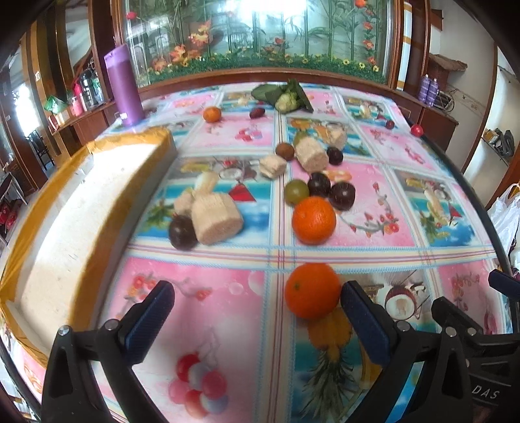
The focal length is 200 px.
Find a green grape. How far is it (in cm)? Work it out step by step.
Location: (296, 192)
Endpoints: (284, 198), (306, 183)
Apparent span = √((306 - 284)² + (198 - 183)²) = 27 px
Physical span ≈ 2.4 cm
Depth = focal length × physical span / apparent span = 200 × 2.4 / 27 = 17.8 cm
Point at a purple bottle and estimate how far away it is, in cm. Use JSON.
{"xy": [123, 89], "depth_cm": 30.7}
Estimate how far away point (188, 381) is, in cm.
9.1
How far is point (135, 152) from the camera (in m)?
0.246
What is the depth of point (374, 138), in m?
0.282
